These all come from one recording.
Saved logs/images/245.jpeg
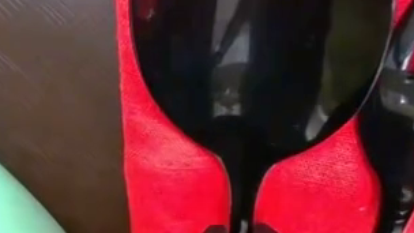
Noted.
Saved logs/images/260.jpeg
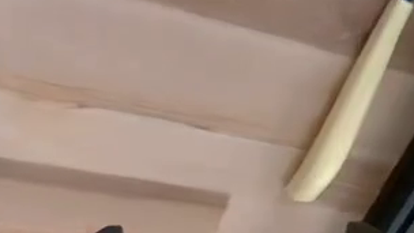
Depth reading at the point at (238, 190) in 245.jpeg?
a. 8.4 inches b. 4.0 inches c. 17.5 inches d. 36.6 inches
b.
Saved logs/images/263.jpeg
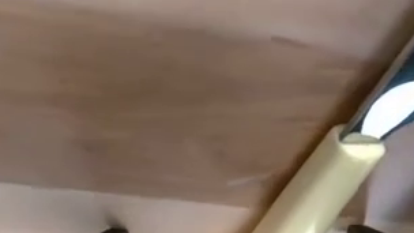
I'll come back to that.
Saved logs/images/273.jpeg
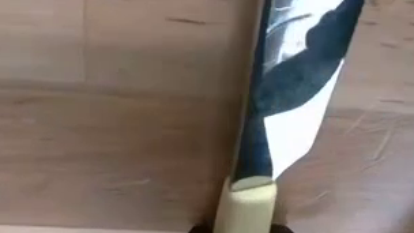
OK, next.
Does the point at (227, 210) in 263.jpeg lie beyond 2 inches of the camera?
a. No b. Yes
b.
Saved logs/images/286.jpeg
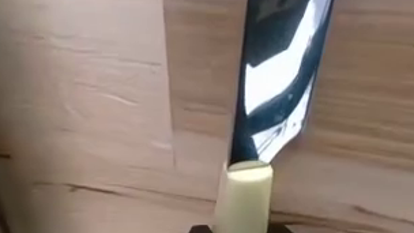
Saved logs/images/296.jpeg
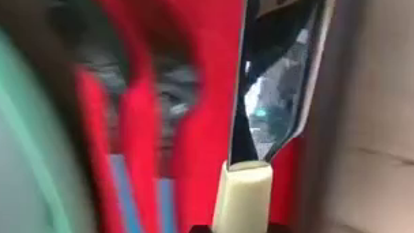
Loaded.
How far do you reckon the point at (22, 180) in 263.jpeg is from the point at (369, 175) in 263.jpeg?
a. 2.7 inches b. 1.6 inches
a.
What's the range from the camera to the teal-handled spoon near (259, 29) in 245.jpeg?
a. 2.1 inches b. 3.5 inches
b.
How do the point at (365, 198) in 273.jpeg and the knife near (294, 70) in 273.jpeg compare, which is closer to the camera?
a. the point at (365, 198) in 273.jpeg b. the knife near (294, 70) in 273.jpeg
b.
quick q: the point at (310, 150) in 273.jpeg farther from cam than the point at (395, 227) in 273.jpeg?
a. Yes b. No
b.
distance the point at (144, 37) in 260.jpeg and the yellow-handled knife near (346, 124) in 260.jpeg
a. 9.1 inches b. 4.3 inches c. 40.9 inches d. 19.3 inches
b.
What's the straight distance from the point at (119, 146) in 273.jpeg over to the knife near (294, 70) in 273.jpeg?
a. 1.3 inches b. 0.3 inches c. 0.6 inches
a.
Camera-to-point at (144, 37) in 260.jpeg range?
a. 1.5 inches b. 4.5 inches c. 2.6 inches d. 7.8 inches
d.
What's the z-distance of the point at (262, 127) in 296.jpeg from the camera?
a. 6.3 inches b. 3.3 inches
b.
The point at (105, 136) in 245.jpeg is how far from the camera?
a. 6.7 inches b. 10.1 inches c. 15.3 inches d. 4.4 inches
d.
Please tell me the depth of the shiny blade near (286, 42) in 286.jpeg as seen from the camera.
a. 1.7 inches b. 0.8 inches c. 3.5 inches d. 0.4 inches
c.
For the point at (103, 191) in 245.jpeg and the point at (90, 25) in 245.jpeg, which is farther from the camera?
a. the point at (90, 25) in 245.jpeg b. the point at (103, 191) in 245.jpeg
b.
